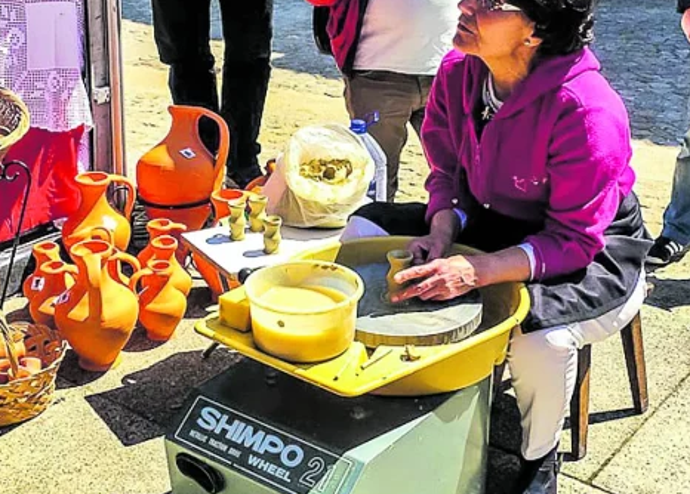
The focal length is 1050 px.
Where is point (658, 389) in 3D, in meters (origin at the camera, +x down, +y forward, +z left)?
(0.46, 3.34, -1.00)

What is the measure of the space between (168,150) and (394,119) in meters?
0.84

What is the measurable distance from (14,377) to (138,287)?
64cm

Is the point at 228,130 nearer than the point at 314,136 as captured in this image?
No

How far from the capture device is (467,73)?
2.69 metres

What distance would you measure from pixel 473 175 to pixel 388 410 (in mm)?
733

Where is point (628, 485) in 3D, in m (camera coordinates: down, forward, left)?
(0.66, 2.87, -0.78)

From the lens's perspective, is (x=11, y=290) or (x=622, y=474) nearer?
(x=622, y=474)

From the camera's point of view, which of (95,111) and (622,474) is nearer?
(622,474)

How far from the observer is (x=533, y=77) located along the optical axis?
96.6 inches

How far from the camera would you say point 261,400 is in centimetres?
232

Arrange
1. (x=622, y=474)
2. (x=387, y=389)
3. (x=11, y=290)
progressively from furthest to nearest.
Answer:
(x=11, y=290) > (x=622, y=474) > (x=387, y=389)

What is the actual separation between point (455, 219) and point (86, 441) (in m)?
1.24

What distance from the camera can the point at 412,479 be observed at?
227 centimetres

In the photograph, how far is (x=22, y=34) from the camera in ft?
11.8

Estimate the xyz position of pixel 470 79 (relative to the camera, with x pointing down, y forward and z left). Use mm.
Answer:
(-427, 2676, -318)

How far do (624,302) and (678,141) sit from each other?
3686 mm

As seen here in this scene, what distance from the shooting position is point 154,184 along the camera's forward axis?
3808mm

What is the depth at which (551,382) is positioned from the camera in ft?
8.32

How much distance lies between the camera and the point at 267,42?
4344 mm

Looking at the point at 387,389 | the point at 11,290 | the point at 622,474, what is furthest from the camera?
the point at 11,290

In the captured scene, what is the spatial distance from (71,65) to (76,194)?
1.55 ft

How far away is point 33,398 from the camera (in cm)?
301
